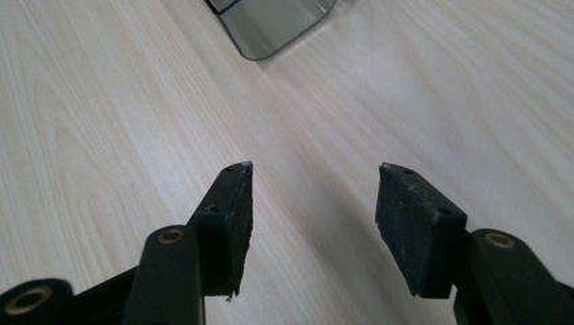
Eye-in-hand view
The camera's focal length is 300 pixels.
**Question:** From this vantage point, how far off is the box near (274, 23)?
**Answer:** 16.5 cm

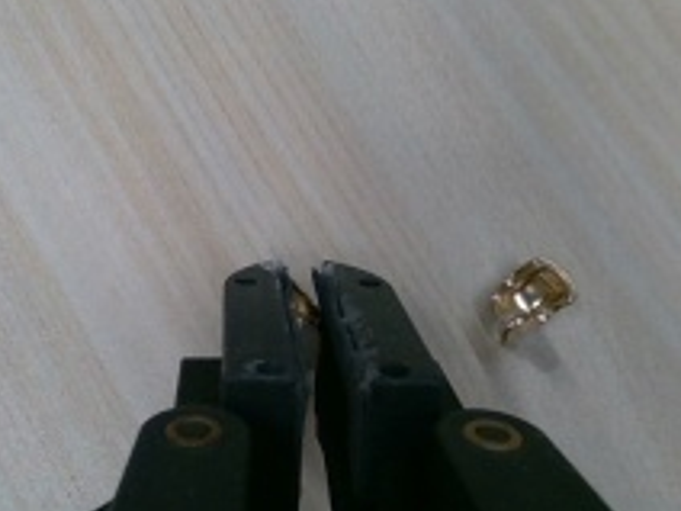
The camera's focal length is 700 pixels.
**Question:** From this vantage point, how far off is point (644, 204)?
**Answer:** 13.0 cm

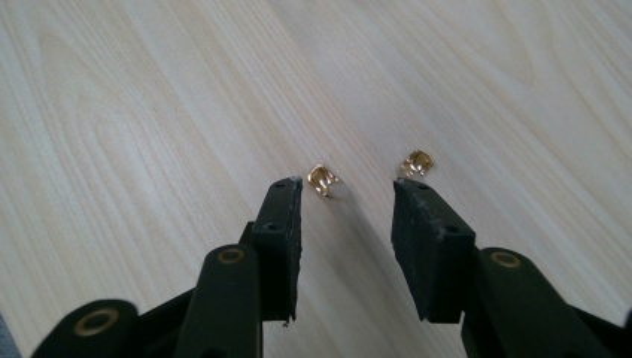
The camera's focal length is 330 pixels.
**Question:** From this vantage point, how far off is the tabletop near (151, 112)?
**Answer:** 14.3 cm

